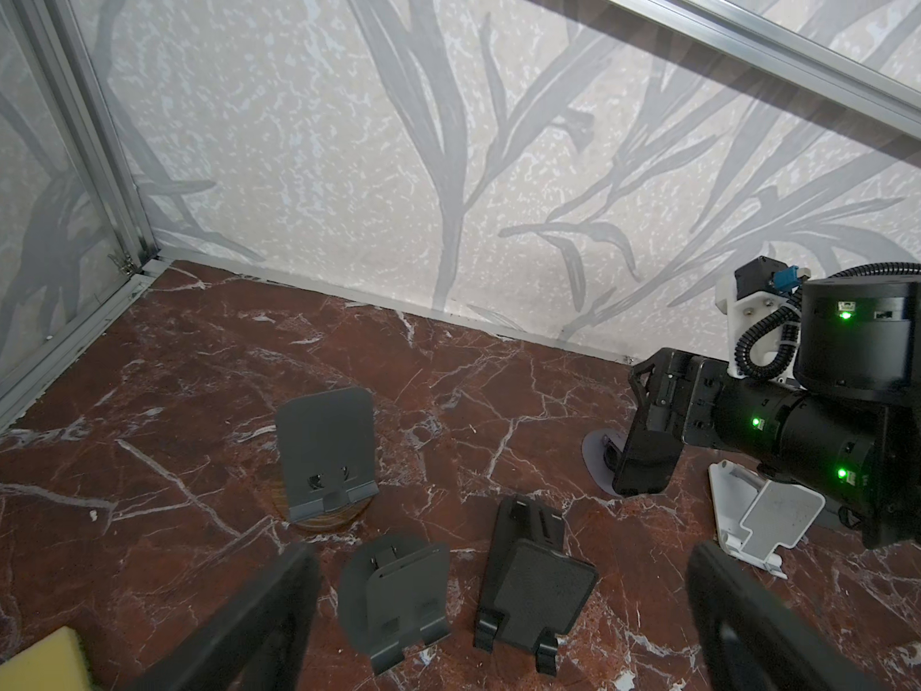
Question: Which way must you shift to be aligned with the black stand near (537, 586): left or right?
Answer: Right.

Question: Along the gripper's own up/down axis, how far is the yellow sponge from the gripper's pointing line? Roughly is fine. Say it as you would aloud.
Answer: Eighteen centimetres down.

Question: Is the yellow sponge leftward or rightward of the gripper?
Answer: Left.

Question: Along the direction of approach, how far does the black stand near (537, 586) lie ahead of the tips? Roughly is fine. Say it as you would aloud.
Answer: Twelve centimetres.

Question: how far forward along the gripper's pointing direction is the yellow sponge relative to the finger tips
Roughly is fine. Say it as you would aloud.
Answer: Seven centimetres.

